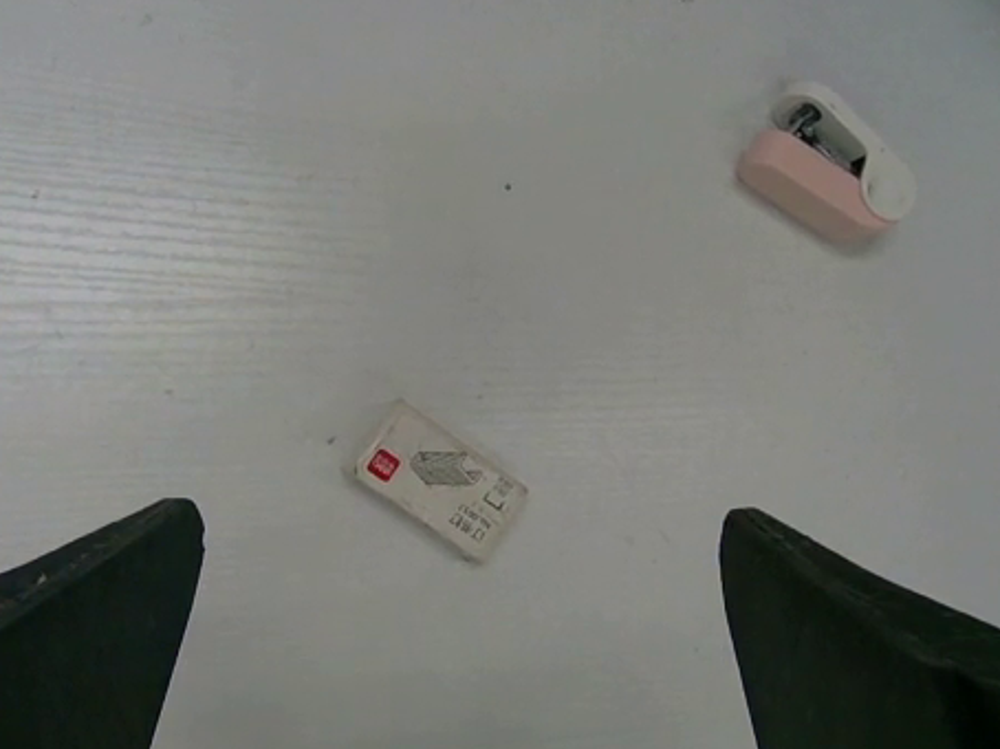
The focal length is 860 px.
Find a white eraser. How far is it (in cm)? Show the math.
Location: (415, 463)
Edges: (376, 434), (508, 529)
Size in the image = sqrt((508 - 376)**2 + (529 - 434)**2) = 163 px
True size ~ 5.4 cm
Depth = focal length * true size / size in the image = 860 * 5.4 / 163 = 28.5 cm
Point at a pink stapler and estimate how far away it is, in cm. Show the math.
Location: (820, 166)
Edges: (771, 125), (899, 218)
Size in the image = sqrt((899 - 771)**2 + (218 - 125)**2) = 158 px
True size ~ 6.2 cm
Depth = focal length * true size / size in the image = 860 * 6.2 / 158 = 33.7 cm
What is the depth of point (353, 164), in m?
0.296
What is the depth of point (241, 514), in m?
0.277
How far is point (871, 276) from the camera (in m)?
0.355
